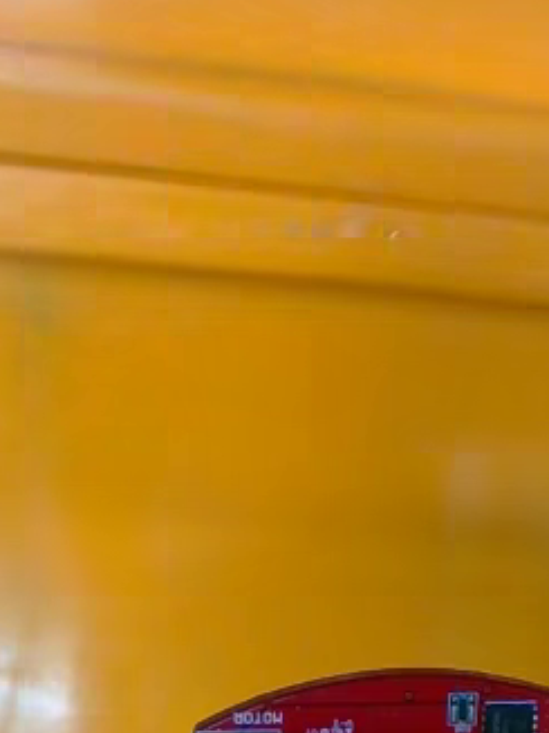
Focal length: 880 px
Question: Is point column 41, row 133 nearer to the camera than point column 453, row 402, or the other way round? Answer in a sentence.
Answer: Point column 41, row 133 is closest.

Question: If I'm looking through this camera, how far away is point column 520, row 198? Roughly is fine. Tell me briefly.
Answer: 0.16 metres, roughly.

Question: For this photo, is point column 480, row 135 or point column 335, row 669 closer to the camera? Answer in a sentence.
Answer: That's point column 480, row 135.

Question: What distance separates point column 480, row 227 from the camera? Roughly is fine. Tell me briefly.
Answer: 0.16 metres.

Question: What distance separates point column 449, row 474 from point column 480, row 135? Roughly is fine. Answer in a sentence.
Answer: It comes to 0.11 metres.

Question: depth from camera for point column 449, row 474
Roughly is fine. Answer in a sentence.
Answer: I'd say 0.25 metres.

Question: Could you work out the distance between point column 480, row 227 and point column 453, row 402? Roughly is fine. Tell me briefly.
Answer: Somewhere around 0.09 metres.

